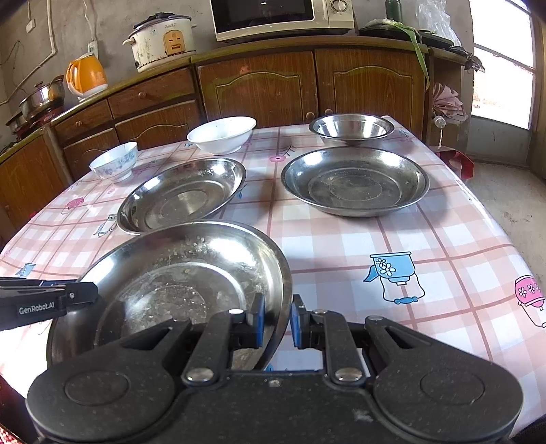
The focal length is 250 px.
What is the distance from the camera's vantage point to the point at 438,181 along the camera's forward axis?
1.093 ft

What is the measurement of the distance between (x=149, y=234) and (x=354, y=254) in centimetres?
20.5

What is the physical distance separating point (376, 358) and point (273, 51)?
818mm

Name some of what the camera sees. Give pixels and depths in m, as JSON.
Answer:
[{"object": "steel bowl", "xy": [351, 128], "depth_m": 0.494}]

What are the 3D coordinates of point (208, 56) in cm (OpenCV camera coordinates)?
(-20.5, -57.4, 62.6)

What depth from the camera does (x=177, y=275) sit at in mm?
213

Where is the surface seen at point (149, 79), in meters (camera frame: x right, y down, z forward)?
(-0.435, -0.561, 0.679)

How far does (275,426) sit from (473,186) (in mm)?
1570

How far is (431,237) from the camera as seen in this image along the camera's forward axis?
257mm

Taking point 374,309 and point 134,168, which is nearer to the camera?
point 374,309

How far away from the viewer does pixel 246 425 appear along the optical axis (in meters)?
0.04

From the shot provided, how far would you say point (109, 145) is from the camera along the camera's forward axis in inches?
32.80

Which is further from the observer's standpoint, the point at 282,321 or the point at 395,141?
the point at 395,141

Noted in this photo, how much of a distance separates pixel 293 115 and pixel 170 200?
54.0 centimetres

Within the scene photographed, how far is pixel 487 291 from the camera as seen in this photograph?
0.609 ft

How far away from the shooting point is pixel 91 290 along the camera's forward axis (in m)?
0.17

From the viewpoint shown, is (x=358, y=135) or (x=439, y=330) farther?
(x=358, y=135)

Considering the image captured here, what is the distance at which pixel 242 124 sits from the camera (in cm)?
54.4
